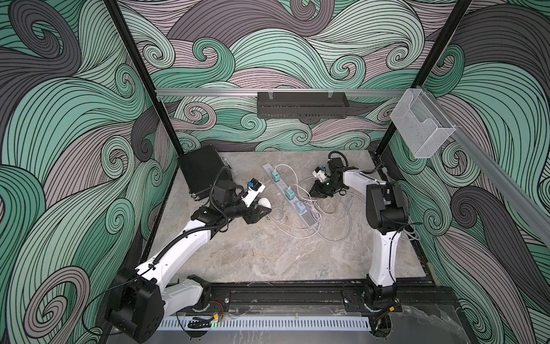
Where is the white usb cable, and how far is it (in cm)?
(319, 223), 91.9 cm
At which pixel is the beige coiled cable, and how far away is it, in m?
(316, 240), 0.899 m
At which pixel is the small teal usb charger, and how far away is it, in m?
(276, 177), 1.035 m
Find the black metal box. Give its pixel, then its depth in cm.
(199, 163), 110.8 cm
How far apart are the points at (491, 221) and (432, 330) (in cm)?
40.4
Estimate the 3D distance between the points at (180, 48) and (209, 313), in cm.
100.3
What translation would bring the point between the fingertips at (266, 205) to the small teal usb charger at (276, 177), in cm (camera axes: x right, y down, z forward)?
4.3, -9.6, 24.9
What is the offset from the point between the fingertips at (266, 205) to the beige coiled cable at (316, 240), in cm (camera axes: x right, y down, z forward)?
21.4, 16.9, 11.4
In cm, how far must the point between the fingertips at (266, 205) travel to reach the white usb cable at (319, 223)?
28.5
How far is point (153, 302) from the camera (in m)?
0.395
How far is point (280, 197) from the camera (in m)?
1.037
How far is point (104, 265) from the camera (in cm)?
70.2
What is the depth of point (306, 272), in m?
0.817
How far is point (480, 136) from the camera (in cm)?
67.6
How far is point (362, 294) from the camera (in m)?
0.753
